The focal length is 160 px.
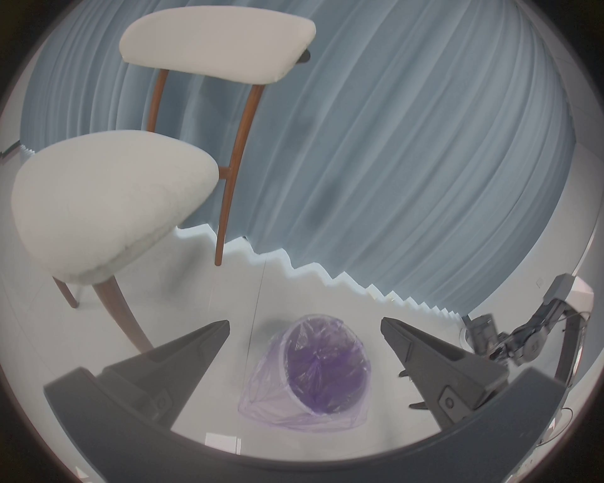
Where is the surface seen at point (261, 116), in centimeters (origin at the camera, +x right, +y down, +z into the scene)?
(-11.8, -36.9, 39.9)

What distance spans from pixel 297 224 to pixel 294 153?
30.3 cm

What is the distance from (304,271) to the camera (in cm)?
82.4

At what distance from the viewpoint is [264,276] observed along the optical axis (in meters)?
0.680

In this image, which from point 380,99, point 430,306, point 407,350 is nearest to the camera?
point 407,350

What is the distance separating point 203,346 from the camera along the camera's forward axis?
6.2 cm

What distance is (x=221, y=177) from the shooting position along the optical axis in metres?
0.374

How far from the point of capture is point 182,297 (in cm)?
44.3

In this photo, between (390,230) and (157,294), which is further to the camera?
(390,230)

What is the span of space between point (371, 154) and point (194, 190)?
0.501 m

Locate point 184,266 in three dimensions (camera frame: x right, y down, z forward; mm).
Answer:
(-441, 91, 527)

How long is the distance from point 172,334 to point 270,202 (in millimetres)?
534

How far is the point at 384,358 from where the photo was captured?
63.0 cm

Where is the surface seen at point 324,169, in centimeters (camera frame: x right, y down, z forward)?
(8.3, -26.7, 56.6)

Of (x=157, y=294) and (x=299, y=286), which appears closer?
(x=157, y=294)

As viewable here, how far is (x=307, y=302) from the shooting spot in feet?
2.252

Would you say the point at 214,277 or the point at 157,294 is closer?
the point at 157,294

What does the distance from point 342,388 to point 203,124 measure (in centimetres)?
80.7

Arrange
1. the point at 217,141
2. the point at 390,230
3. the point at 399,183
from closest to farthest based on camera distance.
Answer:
the point at 217,141 → the point at 399,183 → the point at 390,230

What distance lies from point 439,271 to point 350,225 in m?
0.688

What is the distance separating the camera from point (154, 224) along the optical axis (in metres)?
0.123

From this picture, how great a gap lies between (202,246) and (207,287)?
0.203 metres

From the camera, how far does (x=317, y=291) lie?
76.2cm
